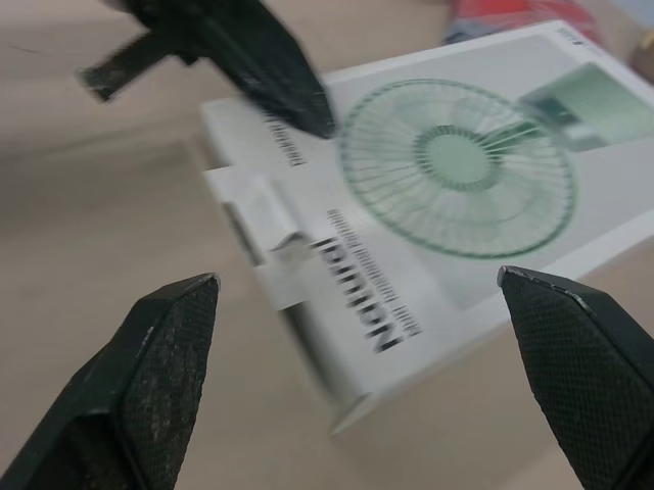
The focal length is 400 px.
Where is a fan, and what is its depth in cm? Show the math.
Position in the image: (446, 158)
Edge pixels: (340, 142), (574, 196)
Span in pixels = sqrt((574 - 340)**2 + (196 - 142)**2) = 240 px
Real span ~ 11.2 cm
Depth = focal length * real span / span in pixels = 400 * 11.2 / 240 = 18.7 cm
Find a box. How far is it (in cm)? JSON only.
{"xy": [378, 239], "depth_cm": 16.3}
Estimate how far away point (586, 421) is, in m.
0.07
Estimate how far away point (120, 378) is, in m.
0.06
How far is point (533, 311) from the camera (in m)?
0.09
